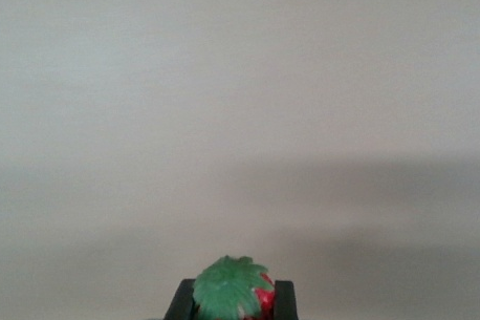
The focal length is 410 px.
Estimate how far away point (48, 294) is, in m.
0.281
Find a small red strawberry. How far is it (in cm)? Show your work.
Location: (233, 304)
Edge pixels: (194, 303), (274, 303)
Size in pixels = 274 - 194 = 80 px
Physical size ≈ 2.7 cm
Depth = focal length × physical size / size in pixels = 410 × 2.7 / 80 = 13.8 cm
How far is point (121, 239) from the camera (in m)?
0.275
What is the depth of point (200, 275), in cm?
15.0
